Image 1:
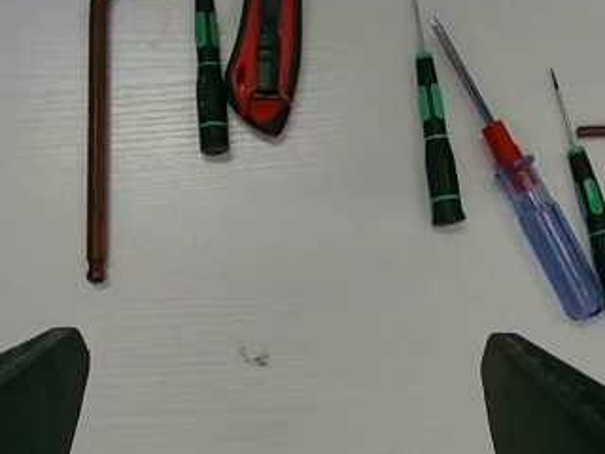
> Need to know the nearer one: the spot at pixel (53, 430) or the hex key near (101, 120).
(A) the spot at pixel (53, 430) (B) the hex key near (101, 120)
(A)
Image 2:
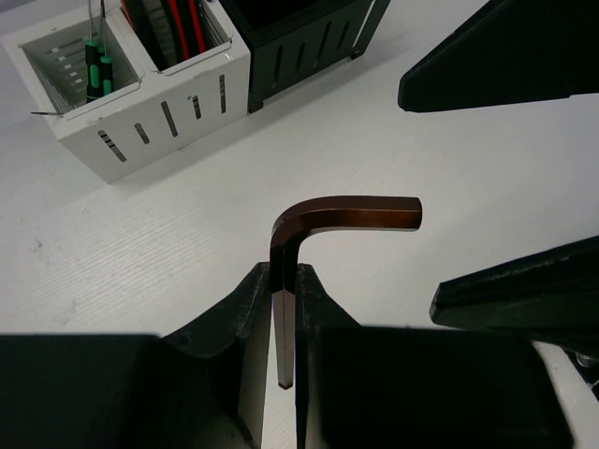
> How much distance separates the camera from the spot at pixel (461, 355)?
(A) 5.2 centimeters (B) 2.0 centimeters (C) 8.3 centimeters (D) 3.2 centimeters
(D)
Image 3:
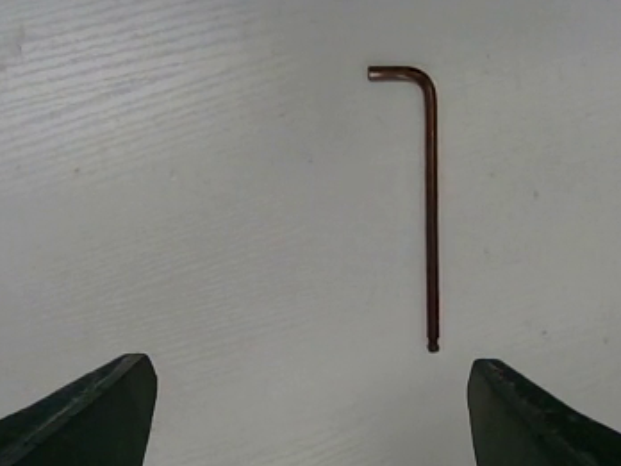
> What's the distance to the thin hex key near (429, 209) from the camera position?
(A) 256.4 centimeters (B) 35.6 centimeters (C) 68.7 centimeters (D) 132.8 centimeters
(B)
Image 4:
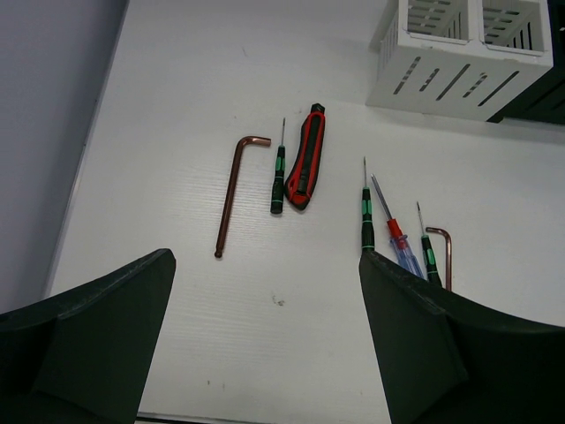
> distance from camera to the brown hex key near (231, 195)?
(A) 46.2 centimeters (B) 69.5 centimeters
(A)
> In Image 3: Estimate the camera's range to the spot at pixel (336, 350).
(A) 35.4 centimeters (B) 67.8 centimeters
(A)
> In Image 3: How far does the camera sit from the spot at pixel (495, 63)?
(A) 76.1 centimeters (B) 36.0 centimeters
(B)
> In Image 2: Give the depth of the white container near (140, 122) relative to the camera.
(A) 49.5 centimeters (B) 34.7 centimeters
(B)
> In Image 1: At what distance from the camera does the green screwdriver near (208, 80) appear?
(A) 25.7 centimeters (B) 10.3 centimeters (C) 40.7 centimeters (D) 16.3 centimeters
(C)
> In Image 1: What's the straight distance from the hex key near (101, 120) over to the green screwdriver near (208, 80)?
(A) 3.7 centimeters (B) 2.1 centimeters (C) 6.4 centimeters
(C)
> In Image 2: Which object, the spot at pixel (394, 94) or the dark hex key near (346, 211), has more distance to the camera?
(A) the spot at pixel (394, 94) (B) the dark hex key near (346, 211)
(A)
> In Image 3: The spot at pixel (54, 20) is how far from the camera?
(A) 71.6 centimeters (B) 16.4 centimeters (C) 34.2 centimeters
(C)
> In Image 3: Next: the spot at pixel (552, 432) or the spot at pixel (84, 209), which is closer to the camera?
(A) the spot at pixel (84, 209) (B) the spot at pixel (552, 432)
(B)
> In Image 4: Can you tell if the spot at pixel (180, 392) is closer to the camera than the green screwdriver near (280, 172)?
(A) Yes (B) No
(A)
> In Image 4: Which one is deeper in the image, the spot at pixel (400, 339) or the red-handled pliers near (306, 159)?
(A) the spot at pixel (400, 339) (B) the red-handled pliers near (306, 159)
(B)
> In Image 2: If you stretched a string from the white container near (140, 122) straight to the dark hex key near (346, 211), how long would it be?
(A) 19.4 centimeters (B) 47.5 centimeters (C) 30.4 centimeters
(C)
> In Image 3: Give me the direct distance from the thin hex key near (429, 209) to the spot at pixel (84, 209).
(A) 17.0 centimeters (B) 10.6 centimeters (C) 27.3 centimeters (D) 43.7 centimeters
(A)
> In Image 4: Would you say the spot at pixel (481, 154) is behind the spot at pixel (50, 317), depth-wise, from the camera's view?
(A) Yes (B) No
(A)
